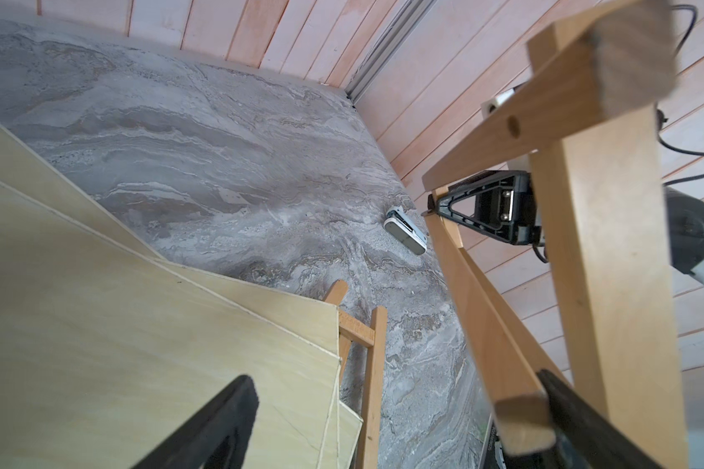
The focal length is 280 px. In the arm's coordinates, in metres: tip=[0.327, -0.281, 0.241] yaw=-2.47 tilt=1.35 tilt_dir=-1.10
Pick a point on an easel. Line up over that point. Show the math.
Easel: pixel (581, 114)
Going straight down, the gripper lands at: (197, 468)
Gap right in the picture ≈ -0.021 m, after correcting for the viewing angle (in raw pixels, the point is right of the landing spot)
Gap up in the picture ≈ 0.024 m
Picture right, in the arm's axes = (cos(yaw), sin(yaw)) = (cos(-2.47), sin(-2.47)) = (-0.783, -0.622)
Picture up, in the arm's axes = (-sin(yaw), cos(yaw)) = (0.622, -0.783)
Move = gap right · picture right + gap up · picture up = -0.021 · (-0.783, -0.622) + 0.024 · (0.622, -0.783) = (0.031, -0.006) m
New position = tip + move = (0.327, -0.281) + (0.031, -0.006) = (0.358, -0.287) m
Distance to move = √(0.031² + (-0.006)²) = 0.032 m
Lined up before moving (within 0.02 m)? 0.032 ≥ 0.02, so no
